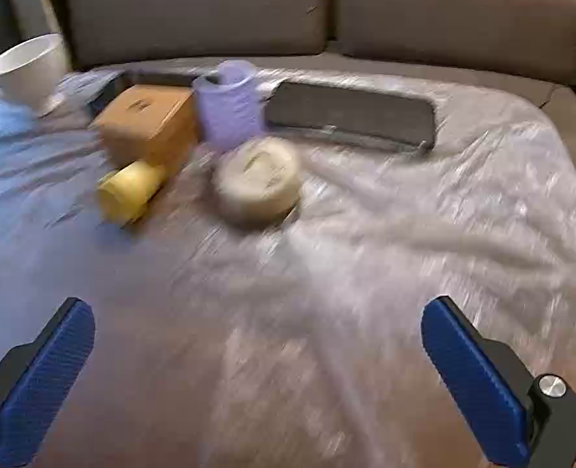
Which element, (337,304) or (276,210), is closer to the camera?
(337,304)

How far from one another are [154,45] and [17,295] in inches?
49.96

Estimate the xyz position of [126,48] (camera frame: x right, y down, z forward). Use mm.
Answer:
(-589, -670, 1257)

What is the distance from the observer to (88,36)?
122.8 cm

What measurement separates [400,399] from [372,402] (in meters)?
0.014

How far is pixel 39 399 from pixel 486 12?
1.376 metres

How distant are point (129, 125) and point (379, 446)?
25.0 cm

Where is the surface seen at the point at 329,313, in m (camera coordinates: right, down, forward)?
(0.022, 0.043, 0.214)

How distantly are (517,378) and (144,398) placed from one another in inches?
6.83

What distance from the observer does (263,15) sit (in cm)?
113.2

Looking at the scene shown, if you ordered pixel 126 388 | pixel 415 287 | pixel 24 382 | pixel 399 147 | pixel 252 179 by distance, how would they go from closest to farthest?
pixel 24 382, pixel 126 388, pixel 415 287, pixel 252 179, pixel 399 147

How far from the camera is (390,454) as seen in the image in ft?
0.536

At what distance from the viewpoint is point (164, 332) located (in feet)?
0.686

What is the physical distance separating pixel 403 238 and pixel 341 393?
10.5cm

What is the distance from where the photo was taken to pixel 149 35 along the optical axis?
121.1 cm

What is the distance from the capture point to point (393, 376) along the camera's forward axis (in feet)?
0.618

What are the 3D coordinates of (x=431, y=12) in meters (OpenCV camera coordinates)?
(0.460, -0.676, 1.049)

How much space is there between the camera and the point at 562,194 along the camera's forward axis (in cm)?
25.7

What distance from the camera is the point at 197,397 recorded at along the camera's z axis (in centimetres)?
18.6

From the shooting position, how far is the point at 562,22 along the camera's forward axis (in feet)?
3.163

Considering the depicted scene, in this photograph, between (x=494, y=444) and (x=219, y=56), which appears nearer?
(x=494, y=444)

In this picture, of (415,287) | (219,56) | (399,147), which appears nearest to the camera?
(415,287)
